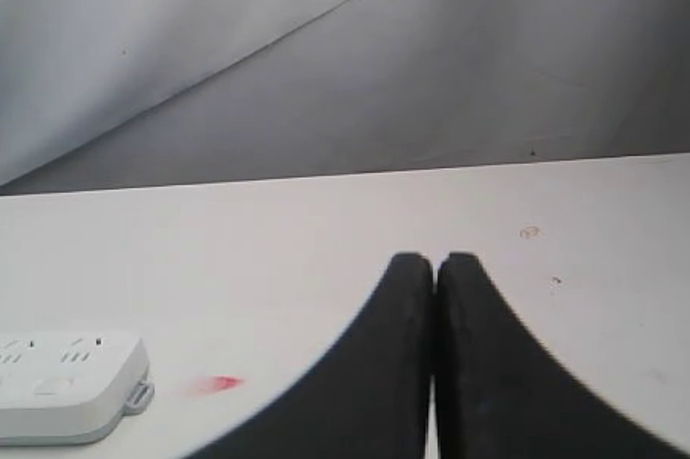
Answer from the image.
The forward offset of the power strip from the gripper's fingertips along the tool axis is 24.1 centimetres.
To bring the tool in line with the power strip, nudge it left.
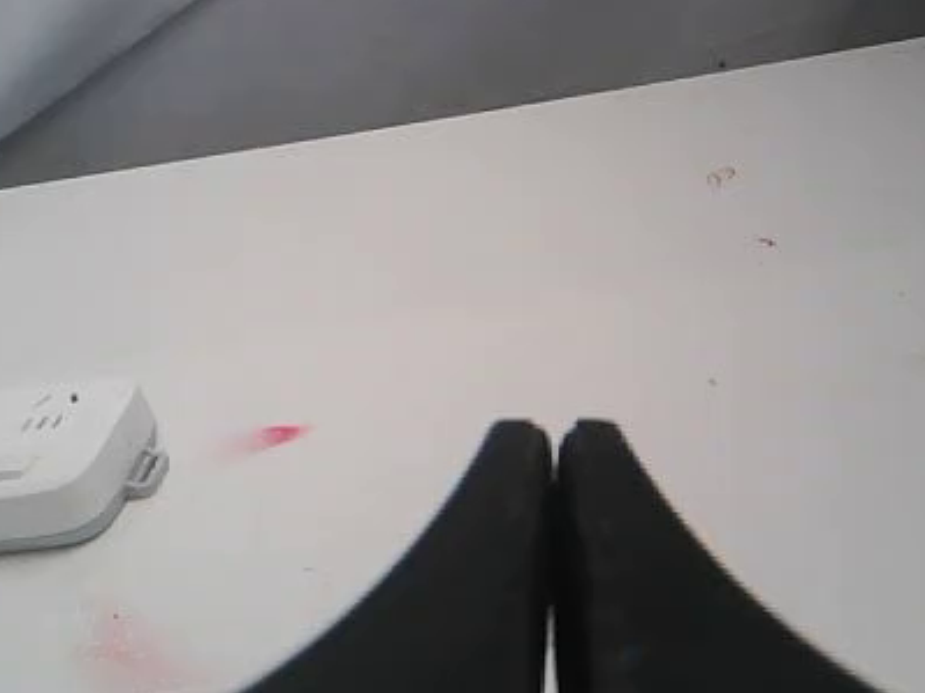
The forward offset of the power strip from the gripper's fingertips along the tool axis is 26.1 centimetres.
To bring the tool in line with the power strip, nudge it left.
